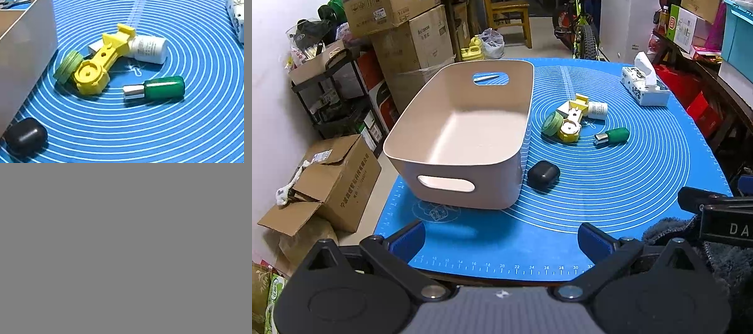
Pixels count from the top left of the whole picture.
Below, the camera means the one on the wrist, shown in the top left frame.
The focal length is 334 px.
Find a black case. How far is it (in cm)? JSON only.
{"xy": [25, 135], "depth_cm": 35.4}
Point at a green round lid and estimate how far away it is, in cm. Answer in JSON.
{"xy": [67, 66], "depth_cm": 41.7}
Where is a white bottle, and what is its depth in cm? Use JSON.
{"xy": [147, 49], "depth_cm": 45.4}
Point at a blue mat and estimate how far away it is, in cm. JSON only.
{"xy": [193, 141], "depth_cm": 37.3}
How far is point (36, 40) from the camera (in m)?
0.414
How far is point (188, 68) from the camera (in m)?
0.467
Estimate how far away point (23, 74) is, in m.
0.398
